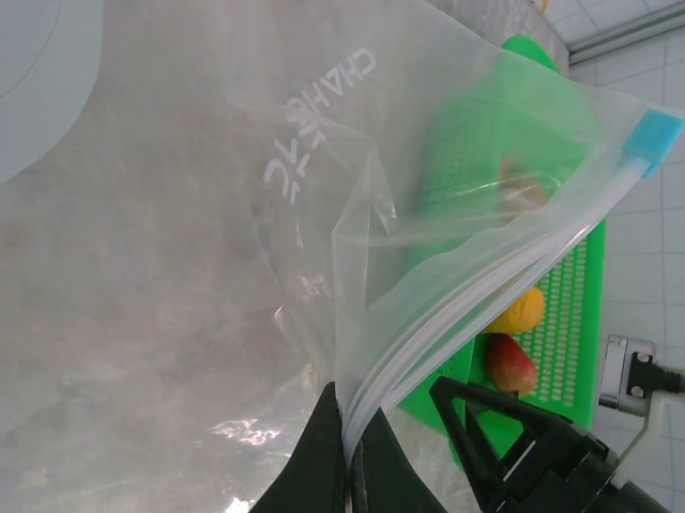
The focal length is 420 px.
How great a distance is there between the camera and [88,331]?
0.716ft

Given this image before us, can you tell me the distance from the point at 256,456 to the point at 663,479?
657 millimetres

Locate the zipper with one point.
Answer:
(459, 310)

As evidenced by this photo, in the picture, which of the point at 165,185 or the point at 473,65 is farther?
the point at 473,65

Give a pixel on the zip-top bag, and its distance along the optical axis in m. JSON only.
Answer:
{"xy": [214, 246], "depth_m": 0.267}

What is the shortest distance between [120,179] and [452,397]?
9.32 inches

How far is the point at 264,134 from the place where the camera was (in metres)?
0.295

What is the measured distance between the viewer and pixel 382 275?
35.0 cm

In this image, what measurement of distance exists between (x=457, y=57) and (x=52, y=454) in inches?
19.33

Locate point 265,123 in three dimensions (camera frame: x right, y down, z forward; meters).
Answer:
(-0.053, -0.095, 0.296)

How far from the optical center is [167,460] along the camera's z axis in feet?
0.797

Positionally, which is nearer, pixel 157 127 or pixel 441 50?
pixel 157 127

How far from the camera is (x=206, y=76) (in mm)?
266

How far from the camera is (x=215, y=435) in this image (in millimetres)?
264

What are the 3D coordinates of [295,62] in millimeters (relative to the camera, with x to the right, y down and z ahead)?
(-34, -148, 315)

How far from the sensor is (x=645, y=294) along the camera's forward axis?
65.1 cm

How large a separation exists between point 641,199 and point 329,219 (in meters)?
0.602

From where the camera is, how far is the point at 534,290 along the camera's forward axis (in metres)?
0.457

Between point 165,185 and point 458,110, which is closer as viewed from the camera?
point 165,185
